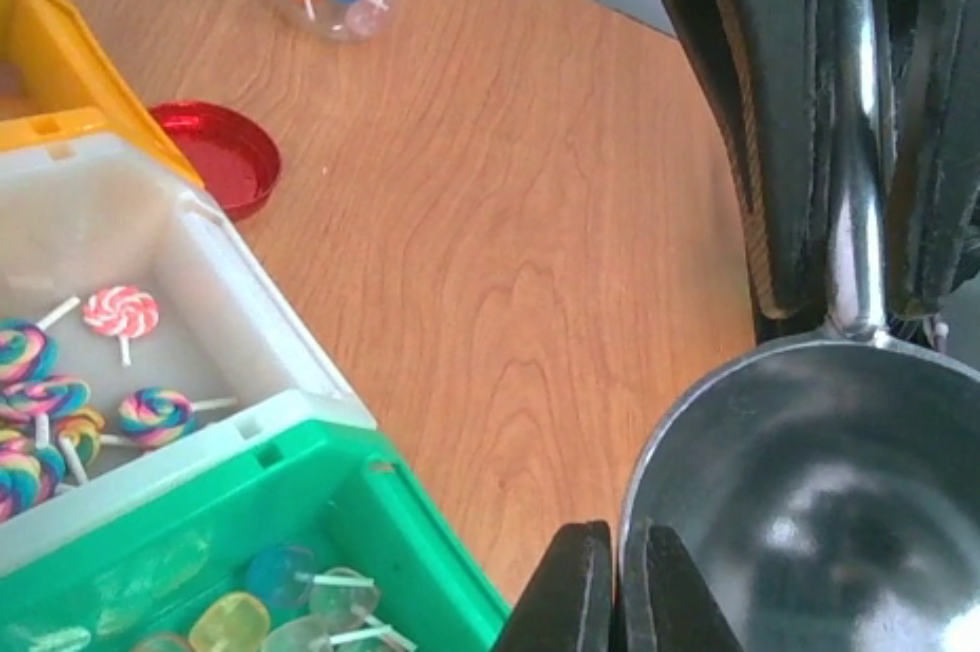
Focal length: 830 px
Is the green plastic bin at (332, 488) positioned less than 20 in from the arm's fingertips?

Yes.

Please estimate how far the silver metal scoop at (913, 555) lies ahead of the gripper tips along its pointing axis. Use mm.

16 mm.

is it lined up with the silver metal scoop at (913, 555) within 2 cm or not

No.

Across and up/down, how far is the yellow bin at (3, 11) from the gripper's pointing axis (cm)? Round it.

25 cm to the left, 3 cm up.

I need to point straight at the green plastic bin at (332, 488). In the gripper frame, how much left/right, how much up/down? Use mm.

97 mm to the left, 110 mm down.

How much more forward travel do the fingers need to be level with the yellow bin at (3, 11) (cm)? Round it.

27 cm.

